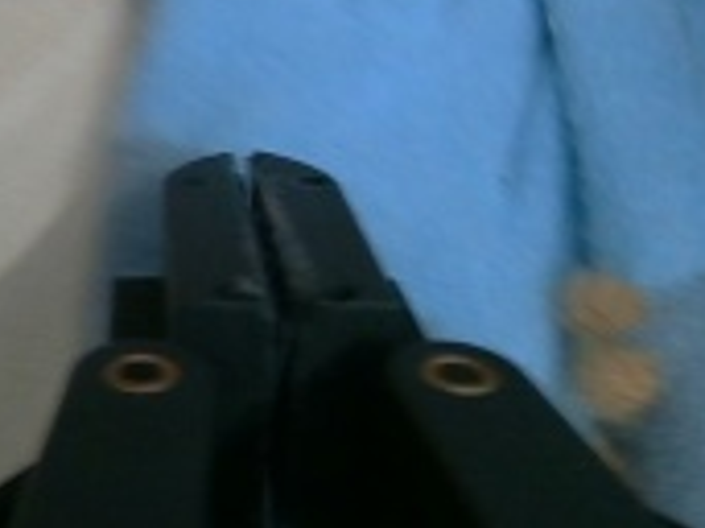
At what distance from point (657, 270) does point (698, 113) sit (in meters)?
0.028

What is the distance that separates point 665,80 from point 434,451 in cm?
8.8

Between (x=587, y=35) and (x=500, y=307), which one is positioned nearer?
(x=500, y=307)

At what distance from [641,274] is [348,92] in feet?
0.137

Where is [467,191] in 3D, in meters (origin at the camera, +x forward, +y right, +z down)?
(0.116, 0.014, -0.009)

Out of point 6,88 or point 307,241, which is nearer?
point 307,241

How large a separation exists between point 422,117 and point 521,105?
0.055ft

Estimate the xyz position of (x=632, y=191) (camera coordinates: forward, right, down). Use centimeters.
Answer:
(12.3, 3.5, -1.0)

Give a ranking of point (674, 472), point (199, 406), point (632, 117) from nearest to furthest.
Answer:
1. point (199, 406)
2. point (674, 472)
3. point (632, 117)

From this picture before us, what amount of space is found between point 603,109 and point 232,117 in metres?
0.051

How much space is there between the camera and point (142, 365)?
0.072 metres

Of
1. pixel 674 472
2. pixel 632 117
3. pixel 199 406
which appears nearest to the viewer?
pixel 199 406

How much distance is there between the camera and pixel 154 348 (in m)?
0.074

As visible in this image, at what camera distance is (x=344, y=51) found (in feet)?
0.388

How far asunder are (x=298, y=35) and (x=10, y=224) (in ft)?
0.151

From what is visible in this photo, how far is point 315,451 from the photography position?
8.0 centimetres

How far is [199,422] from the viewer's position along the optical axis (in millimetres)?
66

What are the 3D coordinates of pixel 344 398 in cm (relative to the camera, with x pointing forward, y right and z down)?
(8.0, -0.1, 1.1)

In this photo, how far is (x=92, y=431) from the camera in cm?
6.4

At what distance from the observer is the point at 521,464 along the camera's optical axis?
6.6 cm

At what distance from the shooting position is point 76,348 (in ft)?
0.371

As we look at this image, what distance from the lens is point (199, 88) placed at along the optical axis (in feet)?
0.359
